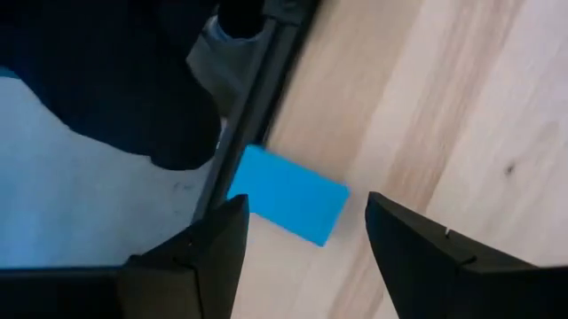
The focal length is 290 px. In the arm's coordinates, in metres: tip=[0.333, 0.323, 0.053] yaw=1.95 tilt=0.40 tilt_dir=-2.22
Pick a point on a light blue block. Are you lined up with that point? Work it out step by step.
Light blue block: at (296, 198)
Going straight down, the gripper lands at: (320, 190)
Gap right in the picture ≈ -0.013 m
Gap up in the picture ≈ -0.005 m
Picture right, in the arm's axes = (cos(yaw), sin(yaw)) = (cos(1.95), sin(1.95)) = (-0.370, 0.929)
Picture up, in the arm's axes = (-sin(yaw), cos(yaw)) = (-0.929, -0.370)
Move = gap right * picture right + gap up * picture up = -0.013 * (-0.370, 0.929) + (-0.005) * (-0.929, -0.370) = (0.009, -0.010) m
New position = tip + move = (0.333, 0.323) + (0.009, -0.010) = (0.342, 0.313) m
Distance to move = sqrt(0.009^2 + (-0.010)^2) = 0.013 m
Lined up (within 0.02 m)? 0.013 < 0.02, so yes
